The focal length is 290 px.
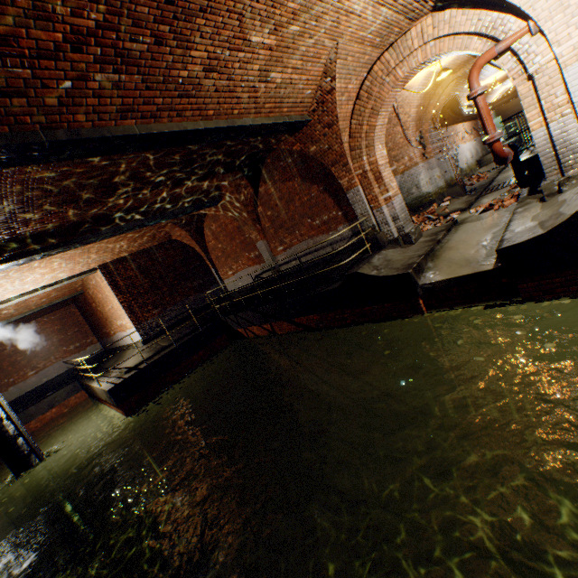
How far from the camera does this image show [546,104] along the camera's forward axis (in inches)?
222

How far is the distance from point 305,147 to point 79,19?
636 cm

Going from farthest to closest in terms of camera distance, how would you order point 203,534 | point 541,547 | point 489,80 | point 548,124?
point 489,80 > point 203,534 > point 548,124 > point 541,547

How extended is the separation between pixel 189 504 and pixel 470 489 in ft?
28.9

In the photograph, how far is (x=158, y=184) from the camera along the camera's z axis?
319 inches

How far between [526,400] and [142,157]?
32.2 ft

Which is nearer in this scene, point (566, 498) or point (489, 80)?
point (566, 498)

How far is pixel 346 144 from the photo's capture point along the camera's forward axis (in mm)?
8242

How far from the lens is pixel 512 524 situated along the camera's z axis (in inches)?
221

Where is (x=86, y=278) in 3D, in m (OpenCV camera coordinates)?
(-10.28, -0.53, 14.66)

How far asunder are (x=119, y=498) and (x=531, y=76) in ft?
64.0

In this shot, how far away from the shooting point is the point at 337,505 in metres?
7.86

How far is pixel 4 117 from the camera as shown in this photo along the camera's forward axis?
3.34m

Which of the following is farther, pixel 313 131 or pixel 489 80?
pixel 489 80

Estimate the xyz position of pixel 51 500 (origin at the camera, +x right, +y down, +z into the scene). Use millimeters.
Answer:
(-8318, 7403, 10102)

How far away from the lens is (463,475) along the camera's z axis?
6.66 metres

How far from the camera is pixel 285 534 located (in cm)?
798

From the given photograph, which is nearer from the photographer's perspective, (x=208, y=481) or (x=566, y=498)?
(x=566, y=498)

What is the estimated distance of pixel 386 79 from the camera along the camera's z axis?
7.19m

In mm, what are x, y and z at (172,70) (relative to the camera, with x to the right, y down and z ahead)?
(-1668, -3110, 4121)

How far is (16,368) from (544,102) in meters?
25.8

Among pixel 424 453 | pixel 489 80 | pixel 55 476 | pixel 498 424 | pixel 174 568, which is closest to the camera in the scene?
pixel 498 424

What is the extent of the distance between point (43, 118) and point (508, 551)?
10.1 meters
